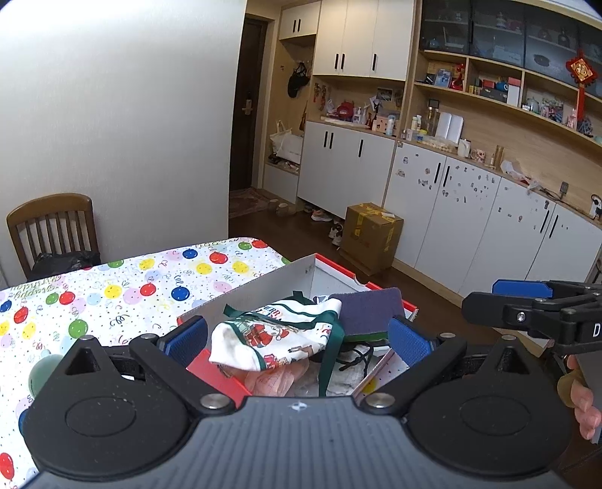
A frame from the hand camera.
Query: What's the camera's distance to the table near (x=124, y=286)?
A) 1.07m
B) 2.34m
C) 0.49m
D) 0.22m
Result: C
Query: What's the distance between the white printed cloth bag near (x=275, y=339) and the red-edged box near (x=263, y=290)?
A) 0.33m
B) 0.16m
Result: B
Query: From the camera, how far is pixel (x=328, y=47)?
A) 4.91m
B) 3.10m
C) 1.95m
D) 7.79m
Result: C
Query: Which lies at a shorter distance from the camera: the red-edged box near (x=263, y=290) or the white printed cloth bag near (x=275, y=339)?
A) the white printed cloth bag
B) the red-edged box
Result: A
Query: Depth-wise, which is further back, pixel (x=439, y=328) or pixel (x=201, y=49)?
A) pixel (x=201, y=49)
B) pixel (x=439, y=328)
Result: B
Query: Please tell me whether pixel (x=318, y=140) or pixel (x=286, y=199) is farther from the camera.
A) pixel (x=286, y=199)
B) pixel (x=318, y=140)
Result: A
